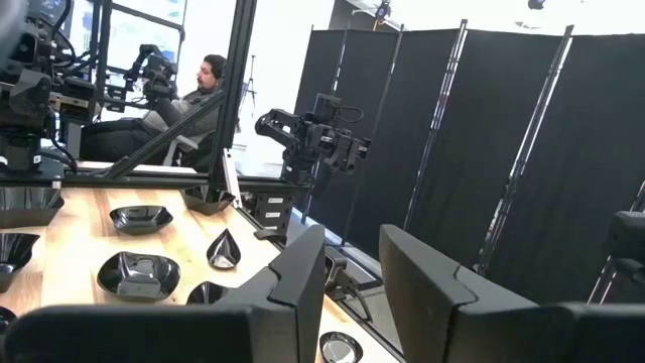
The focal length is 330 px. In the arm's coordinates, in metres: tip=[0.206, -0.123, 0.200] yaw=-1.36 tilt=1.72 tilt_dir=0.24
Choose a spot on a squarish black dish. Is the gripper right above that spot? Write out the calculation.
Squarish black dish: at (137, 276)
Spot straight below the gripper: below the picture
Error right in the picture ≈ -0.200 m
Error up in the picture ≈ 0.246 m
Picture right, in the arm's axes = (cos(yaw), sin(yaw)) = (cos(-1.36), sin(-1.36)) = (0.209, -0.978)
Picture up, in the arm's axes = (-sin(yaw), cos(yaw)) = (0.978, 0.209)
Move = error right · picture right + error up · picture up = -0.200 · (0.209, -0.978) + 0.246 · (0.978, 0.209) = (0.199, 0.247) m
New position = tip + move = (0.206, -0.123) + (0.199, 0.247) = (0.405, 0.124) m
Distance to move = √(0.199² + 0.247²) = 0.317 m
Lined up (within 0.02 m)? 0.317 ≥ 0.02, so no
